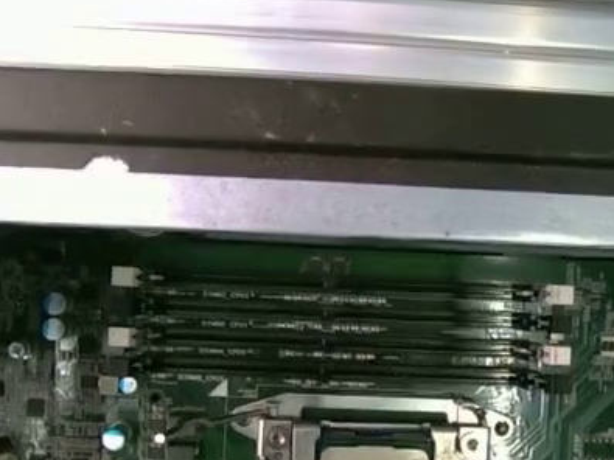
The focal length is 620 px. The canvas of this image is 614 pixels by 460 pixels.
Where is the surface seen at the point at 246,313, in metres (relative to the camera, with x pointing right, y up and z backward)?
(-0.022, -0.030, -0.220)

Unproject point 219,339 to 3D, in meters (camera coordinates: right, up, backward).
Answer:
(-0.031, -0.040, -0.219)

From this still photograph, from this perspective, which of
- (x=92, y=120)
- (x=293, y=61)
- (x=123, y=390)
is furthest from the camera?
(x=293, y=61)

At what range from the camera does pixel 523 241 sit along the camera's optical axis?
0.247 ft

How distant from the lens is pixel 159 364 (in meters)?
0.216

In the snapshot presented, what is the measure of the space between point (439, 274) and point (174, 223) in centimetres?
16.4

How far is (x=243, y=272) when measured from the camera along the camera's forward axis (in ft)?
0.730

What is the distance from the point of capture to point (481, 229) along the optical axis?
7.5 cm

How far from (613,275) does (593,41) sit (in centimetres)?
9.8

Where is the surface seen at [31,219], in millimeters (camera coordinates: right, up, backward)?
(-33, 1, -74)

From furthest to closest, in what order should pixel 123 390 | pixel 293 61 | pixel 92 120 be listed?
pixel 293 61 → pixel 123 390 → pixel 92 120

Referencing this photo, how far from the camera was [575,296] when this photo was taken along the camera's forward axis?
229 millimetres

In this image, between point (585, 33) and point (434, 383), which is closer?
point (434, 383)

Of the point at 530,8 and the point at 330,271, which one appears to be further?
the point at 530,8

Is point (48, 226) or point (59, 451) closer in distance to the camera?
point (48, 226)

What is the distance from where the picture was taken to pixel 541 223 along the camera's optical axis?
0.075 meters

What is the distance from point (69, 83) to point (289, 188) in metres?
0.029

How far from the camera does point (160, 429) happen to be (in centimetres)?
21.5

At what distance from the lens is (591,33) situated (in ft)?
0.848

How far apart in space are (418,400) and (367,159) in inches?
6.41

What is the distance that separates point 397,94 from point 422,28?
195 millimetres

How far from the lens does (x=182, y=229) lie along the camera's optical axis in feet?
0.245

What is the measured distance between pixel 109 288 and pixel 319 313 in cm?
7.6
